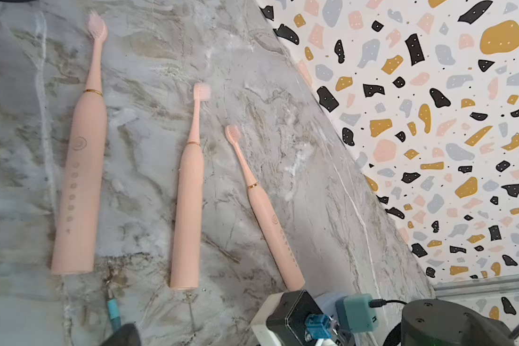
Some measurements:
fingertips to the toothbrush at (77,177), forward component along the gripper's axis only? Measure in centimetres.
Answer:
14.0 centimetres.
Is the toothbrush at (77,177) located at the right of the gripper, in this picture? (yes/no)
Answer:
No.
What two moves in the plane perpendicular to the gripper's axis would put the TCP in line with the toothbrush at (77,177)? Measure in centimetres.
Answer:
Left 16.1 centimetres; down 2.9 centimetres.
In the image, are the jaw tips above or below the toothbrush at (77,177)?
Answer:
Below.
